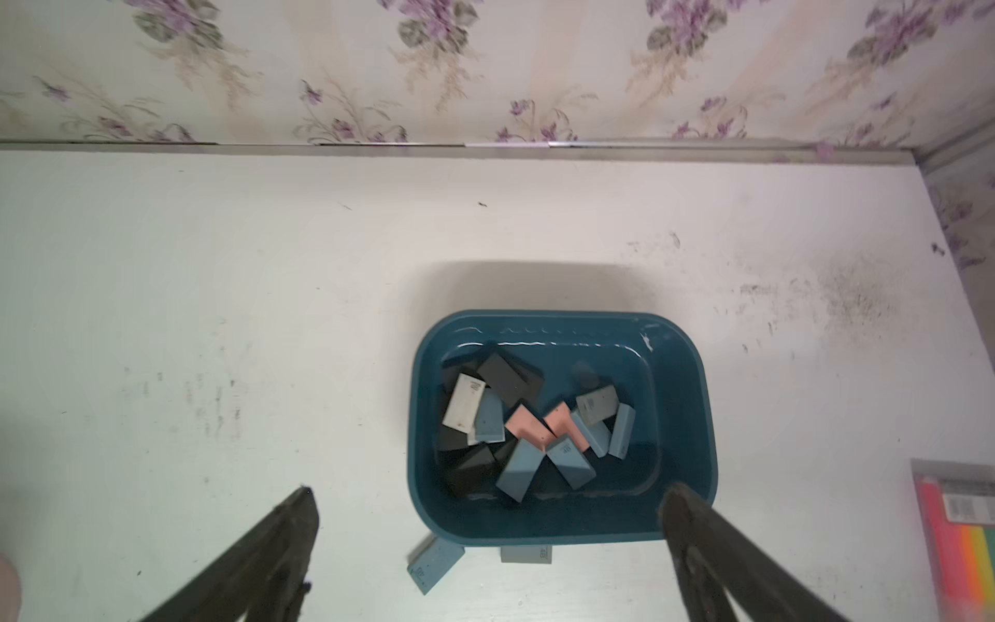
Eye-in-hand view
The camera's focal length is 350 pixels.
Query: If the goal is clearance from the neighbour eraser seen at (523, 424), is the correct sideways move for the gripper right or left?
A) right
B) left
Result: B
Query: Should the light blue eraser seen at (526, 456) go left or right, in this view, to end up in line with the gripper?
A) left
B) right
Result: A
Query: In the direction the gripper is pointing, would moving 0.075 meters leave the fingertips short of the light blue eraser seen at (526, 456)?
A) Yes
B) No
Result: A
